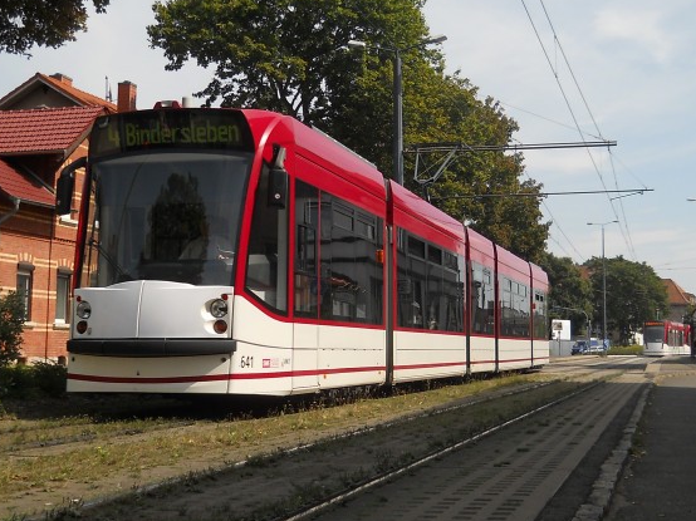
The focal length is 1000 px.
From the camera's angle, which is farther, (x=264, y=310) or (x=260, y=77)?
(x=260, y=77)

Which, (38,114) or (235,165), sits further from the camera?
(38,114)

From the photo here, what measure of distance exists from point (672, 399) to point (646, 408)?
9.70 feet

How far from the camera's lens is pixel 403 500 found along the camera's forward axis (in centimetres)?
703

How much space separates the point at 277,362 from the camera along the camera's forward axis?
41.7ft

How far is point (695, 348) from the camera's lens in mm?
66348

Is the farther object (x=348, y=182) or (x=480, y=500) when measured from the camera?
(x=348, y=182)

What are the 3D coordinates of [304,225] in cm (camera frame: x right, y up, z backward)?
(-58, 47, -1336)

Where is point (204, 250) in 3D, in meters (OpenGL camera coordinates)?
(-1.72, 0.12, -12.04)

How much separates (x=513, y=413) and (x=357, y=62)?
24376 mm

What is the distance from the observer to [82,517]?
6069 millimetres

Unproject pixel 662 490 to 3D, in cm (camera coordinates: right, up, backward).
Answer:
(240, -175, -755)

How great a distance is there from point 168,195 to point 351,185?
3.83 meters

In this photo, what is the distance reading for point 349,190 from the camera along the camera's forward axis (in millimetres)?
15328

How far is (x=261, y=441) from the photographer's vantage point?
10.4m

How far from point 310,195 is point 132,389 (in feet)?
11.7

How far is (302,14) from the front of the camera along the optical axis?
36.5 meters

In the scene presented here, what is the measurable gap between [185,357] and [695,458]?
5.88 m

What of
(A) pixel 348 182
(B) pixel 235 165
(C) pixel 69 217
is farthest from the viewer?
(C) pixel 69 217

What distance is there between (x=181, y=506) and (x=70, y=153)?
27.4 metres

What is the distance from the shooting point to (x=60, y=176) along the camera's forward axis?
13336 mm

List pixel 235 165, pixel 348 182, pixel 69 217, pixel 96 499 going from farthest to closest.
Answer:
pixel 69 217 > pixel 348 182 > pixel 235 165 > pixel 96 499

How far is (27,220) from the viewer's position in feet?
101
